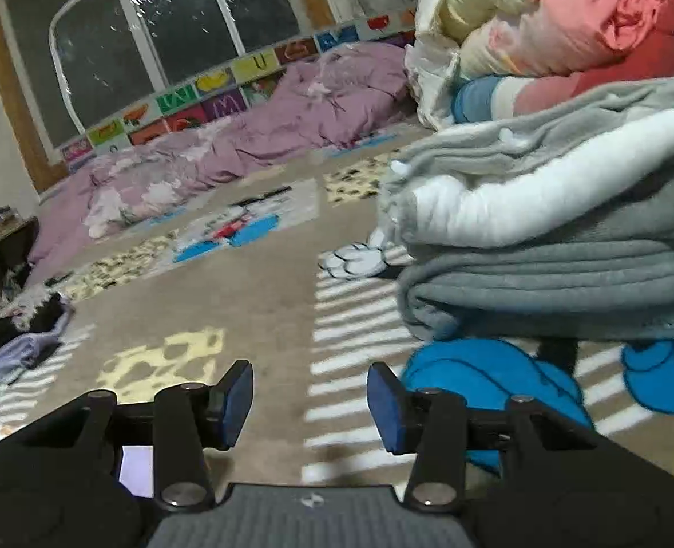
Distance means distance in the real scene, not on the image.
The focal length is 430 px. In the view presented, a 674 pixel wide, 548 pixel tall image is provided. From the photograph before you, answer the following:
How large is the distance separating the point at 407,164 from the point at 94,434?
215 mm

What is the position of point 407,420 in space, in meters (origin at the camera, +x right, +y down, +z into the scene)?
(0.016, 0.034, 0.093)

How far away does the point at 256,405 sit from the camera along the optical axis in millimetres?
255

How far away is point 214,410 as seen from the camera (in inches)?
3.72

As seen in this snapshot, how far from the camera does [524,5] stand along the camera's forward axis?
400 mm

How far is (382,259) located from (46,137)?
6.327ft

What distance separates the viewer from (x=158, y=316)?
0.448 m

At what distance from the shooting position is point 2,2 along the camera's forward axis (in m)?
1.275

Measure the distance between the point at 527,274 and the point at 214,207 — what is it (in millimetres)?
895

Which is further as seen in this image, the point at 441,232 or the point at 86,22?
the point at 86,22

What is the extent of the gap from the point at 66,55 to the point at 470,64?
172.2 cm

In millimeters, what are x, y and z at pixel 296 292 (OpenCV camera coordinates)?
(-38, 17, 391)

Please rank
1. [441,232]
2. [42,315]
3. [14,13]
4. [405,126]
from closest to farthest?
[441,232]
[42,315]
[405,126]
[14,13]

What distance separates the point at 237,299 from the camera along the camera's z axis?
1.382 feet

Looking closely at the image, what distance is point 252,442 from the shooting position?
0.736ft

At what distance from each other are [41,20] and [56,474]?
2.208 metres

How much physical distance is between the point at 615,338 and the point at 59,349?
0.574 metres

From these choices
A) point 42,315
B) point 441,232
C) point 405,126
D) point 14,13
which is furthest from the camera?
point 14,13

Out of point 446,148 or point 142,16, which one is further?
point 142,16

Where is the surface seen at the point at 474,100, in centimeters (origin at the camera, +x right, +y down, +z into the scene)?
(23.8, -29.3, 65.8)

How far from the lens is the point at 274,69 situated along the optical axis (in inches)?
59.34

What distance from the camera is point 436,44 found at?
71.6 centimetres

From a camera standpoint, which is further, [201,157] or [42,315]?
[201,157]
